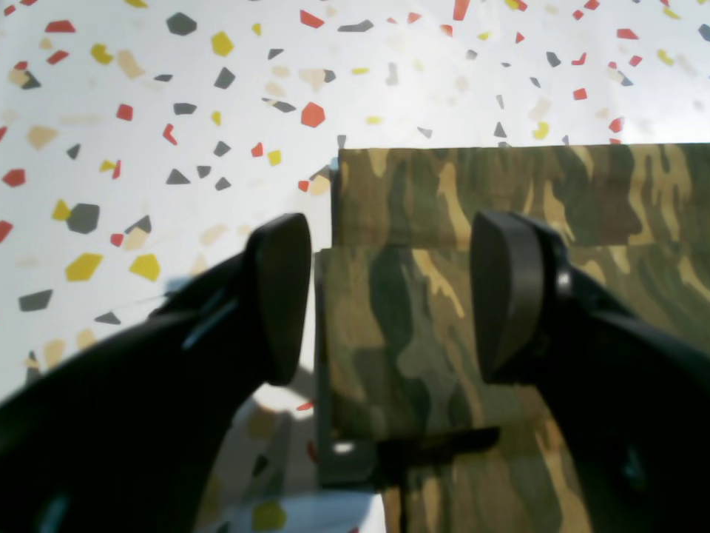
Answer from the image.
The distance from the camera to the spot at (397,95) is 202 millimeters.
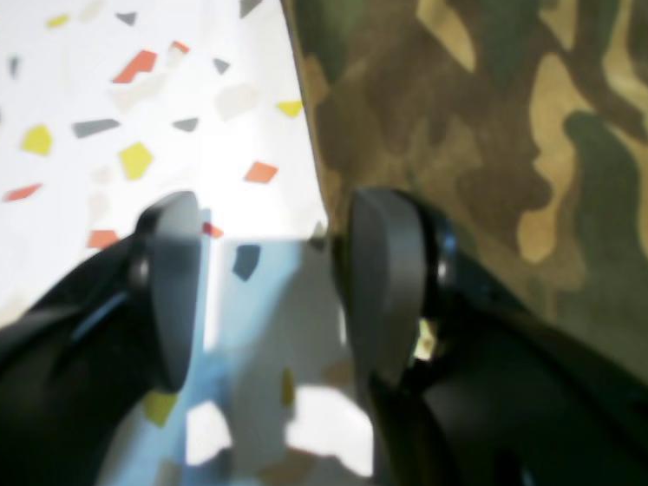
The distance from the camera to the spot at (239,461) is 130 millimeters.
